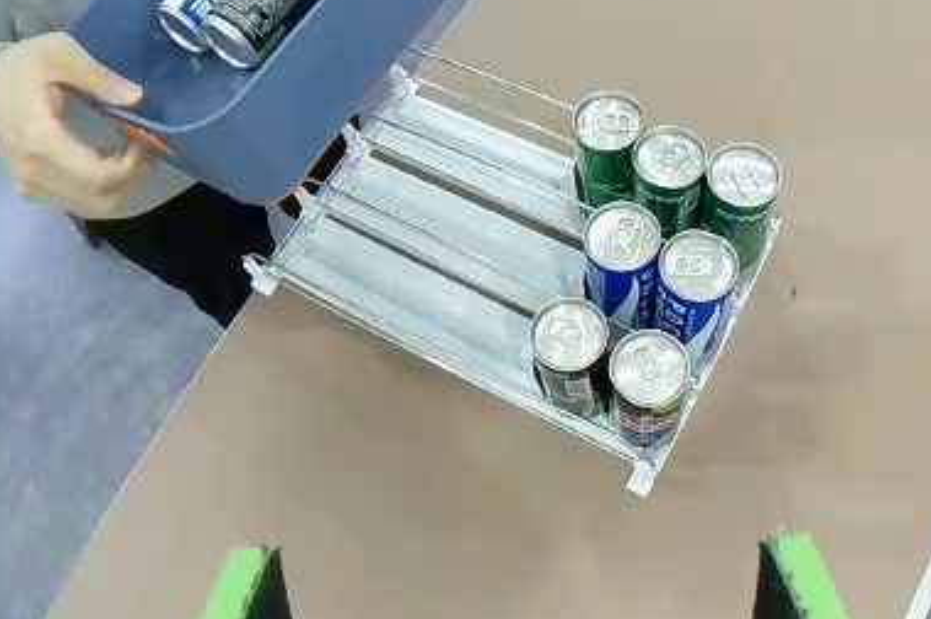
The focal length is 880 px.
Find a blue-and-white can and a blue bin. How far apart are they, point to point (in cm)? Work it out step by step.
Blue-and-white can: pixel (698, 268), depth ≈ 56.1 cm
Blue bin: pixel (239, 128), depth ≈ 46.9 cm
Offset in the image plane ≈ 28.1 cm
Depth offset = 56.1 - 46.9 = 9.2 cm
Straight-line distance = sqrt(offset in the image plane^2 + depth offset^2) = sqrt(28.1^2 + 9.2^2) = 29.6 cm
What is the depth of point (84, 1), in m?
0.575
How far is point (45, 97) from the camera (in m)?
0.458
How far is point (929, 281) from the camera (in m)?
0.690
